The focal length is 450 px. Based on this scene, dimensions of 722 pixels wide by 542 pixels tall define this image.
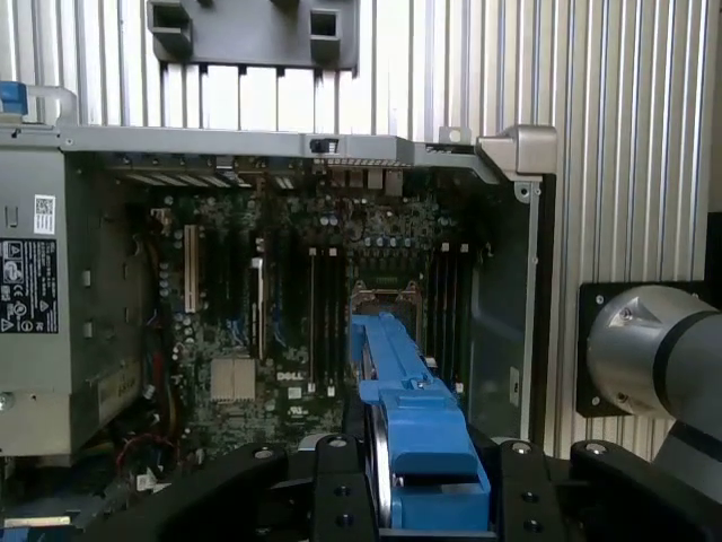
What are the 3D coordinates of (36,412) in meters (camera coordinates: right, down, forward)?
(-0.224, 0.094, 0.306)

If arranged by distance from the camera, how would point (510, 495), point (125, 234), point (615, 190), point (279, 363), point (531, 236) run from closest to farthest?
point (510, 495)
point (531, 236)
point (125, 234)
point (279, 363)
point (615, 190)

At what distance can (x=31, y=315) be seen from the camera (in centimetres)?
30.0

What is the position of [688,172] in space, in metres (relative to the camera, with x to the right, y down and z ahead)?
(0.391, -0.125, 0.526)

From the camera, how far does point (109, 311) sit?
0.36m

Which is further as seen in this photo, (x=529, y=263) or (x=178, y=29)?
(x=178, y=29)

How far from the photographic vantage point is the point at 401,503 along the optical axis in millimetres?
104

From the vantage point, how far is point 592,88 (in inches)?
19.93

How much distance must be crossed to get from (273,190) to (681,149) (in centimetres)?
47.7

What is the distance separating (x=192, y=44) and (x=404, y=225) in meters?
0.28

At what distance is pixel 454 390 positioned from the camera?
0.48 metres

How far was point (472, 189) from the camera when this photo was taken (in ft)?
1.36

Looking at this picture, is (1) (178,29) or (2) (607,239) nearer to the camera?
(1) (178,29)

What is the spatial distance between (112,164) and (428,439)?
1.060 ft

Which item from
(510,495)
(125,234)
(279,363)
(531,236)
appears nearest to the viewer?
(510,495)

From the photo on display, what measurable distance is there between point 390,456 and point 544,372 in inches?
10.72

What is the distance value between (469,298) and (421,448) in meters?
0.39

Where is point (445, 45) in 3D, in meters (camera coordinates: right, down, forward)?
(0.093, -0.255, 0.489)

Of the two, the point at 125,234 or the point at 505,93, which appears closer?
the point at 125,234

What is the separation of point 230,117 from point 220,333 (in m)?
0.23

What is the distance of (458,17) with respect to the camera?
0.49m

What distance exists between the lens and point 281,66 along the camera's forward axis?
0.47 meters

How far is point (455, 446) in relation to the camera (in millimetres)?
110
